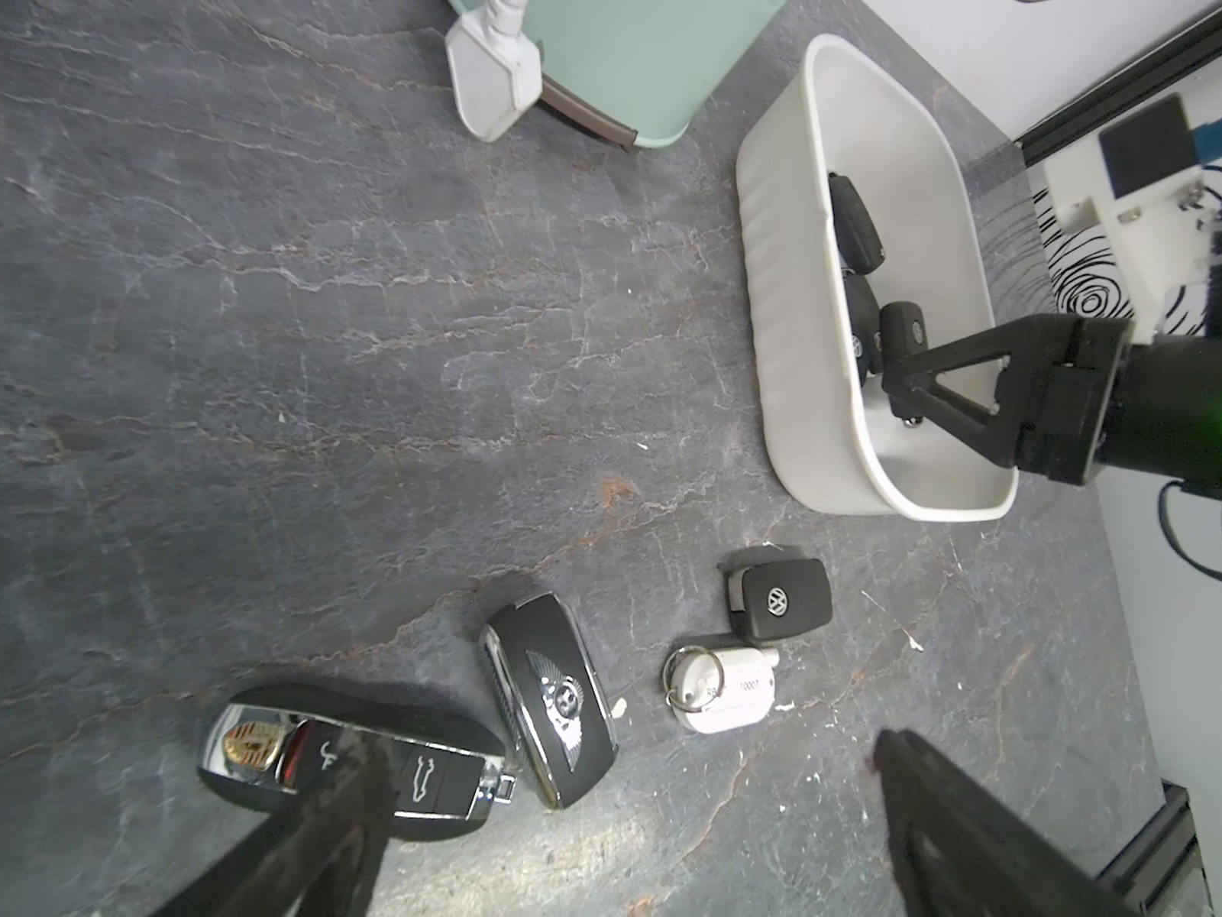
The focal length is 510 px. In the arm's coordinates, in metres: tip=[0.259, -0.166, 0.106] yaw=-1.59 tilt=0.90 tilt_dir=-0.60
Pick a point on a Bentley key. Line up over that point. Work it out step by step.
Bentley key: pixel (547, 699)
Going straight down, the gripper lands at: (467, 683)
Offset right in the image: about 0.021 m
Offset up in the image: about -0.004 m
Image right, in the arm's axes = (cos(yaw), sin(yaw)) = (cos(-1.59), sin(-1.59)) = (-0.019, -1.000)
Image up, in the arm's axes = (-sin(yaw), cos(yaw)) = (1.000, -0.019)
Move = offset right * image right + offset up * image up = 0.021 * (-0.019, -1.000) + (-0.004) * (1.000, -0.019) = (-0.004, -0.021) m
Target = tip + move = (0.259, -0.166) + (-0.004, -0.021) = (0.255, -0.187) m
Distance to move = sqrt((-0.004)^2 + (-0.021)^2) = 0.021 m
Lined up already (within 0.02 m)? 0.021 >= 0.02, so no
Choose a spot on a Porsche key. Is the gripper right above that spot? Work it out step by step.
Porsche key: pixel (350, 763)
Going straight down, the gripper lands at: (467, 683)
Offset right in the image: about -0.045 m
Offset up in the image: about 0.002 m
Image right, in the arm's axes = (cos(yaw), sin(yaw)) = (cos(-1.59), sin(-1.59)) = (-0.019, -1.000)
Image up, in the arm's axes = (-sin(yaw), cos(yaw)) = (1.000, -0.019)
Move = offset right * image right + offset up * image up = -0.045 * (-0.019, -1.000) + 0.002 * (1.000, -0.019) = (0.003, 0.045) m
Target = tip + move = (0.259, -0.166) + (0.003, 0.045) = (0.262, -0.121) m
Distance to move = sqrt(0.003^2 + 0.045^2) = 0.045 m
Lined up (within 0.02 m)? 0.045 >= 0.02, so no
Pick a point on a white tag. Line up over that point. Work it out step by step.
White tag: pixel (723, 690)
Going straight down, the gripper lands at: (467, 683)
Offset right in the image: about 0.105 m
Offset up in the image: about -0.009 m
Image right, in the arm's axes = (cos(yaw), sin(yaw)) = (cos(-1.59), sin(-1.59)) = (-0.019, -1.000)
Image up, in the arm's axes = (-sin(yaw), cos(yaw)) = (1.000, -0.019)
Move = offset right * image right + offset up * image up = 0.105 * (-0.019, -1.000) + (-0.009) * (1.000, -0.019) = (-0.011, -0.105) m
Target = tip + move = (0.259, -0.166) + (-0.011, -0.105) = (0.248, -0.271) m
Distance to move = sqrt((-0.011)^2 + (-0.105)^2) = 0.106 m
Lined up already (within 0.02 m)? 0.106 >= 0.02, so no
